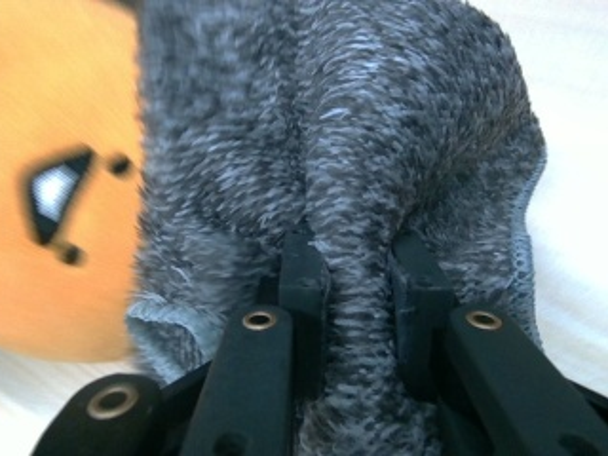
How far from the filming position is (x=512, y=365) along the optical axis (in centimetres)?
6.0

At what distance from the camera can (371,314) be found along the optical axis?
0.270 feet

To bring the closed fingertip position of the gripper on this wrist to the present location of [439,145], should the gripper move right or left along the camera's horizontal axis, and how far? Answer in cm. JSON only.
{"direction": "right", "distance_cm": 2.0}

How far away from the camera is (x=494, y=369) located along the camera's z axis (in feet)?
0.193

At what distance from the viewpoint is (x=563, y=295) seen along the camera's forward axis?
15.7 cm

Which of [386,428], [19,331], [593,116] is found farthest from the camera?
[593,116]

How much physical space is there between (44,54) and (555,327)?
0.652ft

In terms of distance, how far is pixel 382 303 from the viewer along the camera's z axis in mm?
84

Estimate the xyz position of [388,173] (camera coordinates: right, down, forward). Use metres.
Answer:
(0.018, -0.011, 0.087)

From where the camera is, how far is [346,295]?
8.4 cm

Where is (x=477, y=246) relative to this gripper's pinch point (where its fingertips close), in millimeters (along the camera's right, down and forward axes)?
(37, -4, 0)

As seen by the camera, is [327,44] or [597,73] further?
[597,73]

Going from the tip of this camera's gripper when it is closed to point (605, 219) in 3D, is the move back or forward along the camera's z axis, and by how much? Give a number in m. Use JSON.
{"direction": "forward", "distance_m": 0.054}

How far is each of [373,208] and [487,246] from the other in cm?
4.5

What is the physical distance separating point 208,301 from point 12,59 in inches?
3.94

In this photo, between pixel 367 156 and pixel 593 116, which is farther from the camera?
pixel 593 116

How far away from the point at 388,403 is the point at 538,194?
0.454ft

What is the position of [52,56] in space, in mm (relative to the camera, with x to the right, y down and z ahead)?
(-77, -53, 127)

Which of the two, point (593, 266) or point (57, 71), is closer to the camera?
point (57, 71)

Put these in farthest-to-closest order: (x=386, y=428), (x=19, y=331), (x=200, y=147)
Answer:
(x=19, y=331) > (x=200, y=147) > (x=386, y=428)

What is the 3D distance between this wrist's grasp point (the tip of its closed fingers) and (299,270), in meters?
0.034

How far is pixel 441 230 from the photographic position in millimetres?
112

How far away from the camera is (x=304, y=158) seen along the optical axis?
95 mm

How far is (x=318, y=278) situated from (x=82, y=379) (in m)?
0.153

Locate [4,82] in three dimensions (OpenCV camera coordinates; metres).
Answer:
(-0.091, -0.044, 0.127)

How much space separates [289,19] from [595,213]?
0.489 feet

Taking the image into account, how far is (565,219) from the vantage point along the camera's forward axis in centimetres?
16.9
